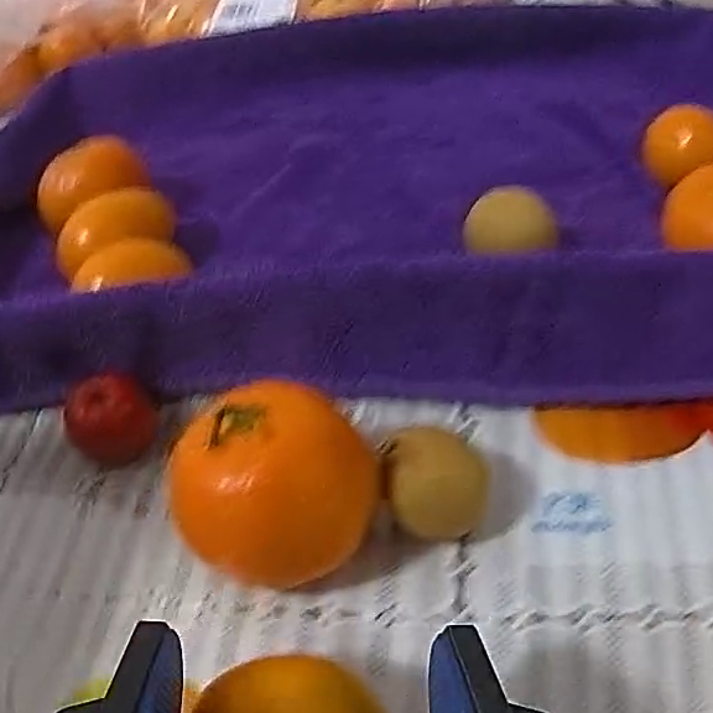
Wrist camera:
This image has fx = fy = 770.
Operator: Seen by the camera, which item is not farther right, the small red fruit located at (109, 417) or the pale yellow-green fruit located at (509, 219)?
Robot: The small red fruit.
Operator: If the arm was aimed at the pale yellow-green fruit located at (509, 219) but stopped at the green stem located at (240, 420), on which side of its target did it miss, right or left?
Robot: Left.
Operator: To make the green stem located at (240, 420)'s bounding box enclose the small red fruit located at (109, 417) as well, do you extend it on the left or right side?
Robot: Left.
